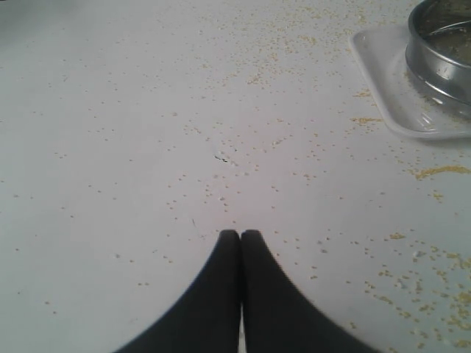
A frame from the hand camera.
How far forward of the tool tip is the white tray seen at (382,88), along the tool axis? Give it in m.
0.269
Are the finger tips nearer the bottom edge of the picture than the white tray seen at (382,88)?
yes
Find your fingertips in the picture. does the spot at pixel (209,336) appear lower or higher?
lower
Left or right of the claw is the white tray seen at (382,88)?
right
